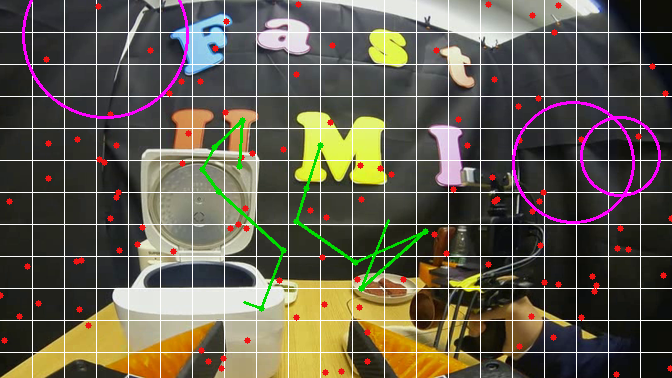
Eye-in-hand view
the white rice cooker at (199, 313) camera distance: 8.4 inches
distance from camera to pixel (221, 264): 17.2 inches
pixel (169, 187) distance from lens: 15.8 inches
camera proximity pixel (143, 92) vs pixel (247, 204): pixel (247, 204)
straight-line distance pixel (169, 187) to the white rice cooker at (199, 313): 11.4 inches
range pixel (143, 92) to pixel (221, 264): 31.4 inches
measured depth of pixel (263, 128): 33.8 inches
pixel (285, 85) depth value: 34.9 inches
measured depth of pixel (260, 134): 33.6 inches
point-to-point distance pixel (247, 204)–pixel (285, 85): 24.3 inches
